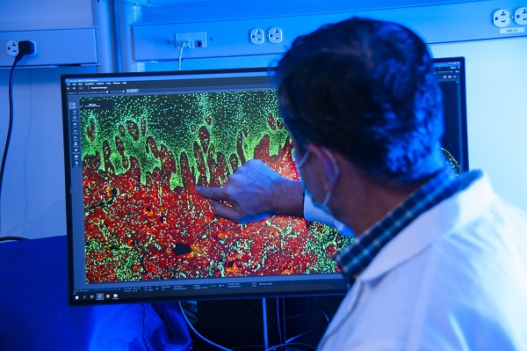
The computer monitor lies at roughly 155 centimetres from the camera.
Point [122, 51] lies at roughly 181 centimetres from the camera.
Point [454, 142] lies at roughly 154 centimetres from the camera.
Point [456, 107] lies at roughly 154 centimetres from the camera.
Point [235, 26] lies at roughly 178 centimetres from the camera.
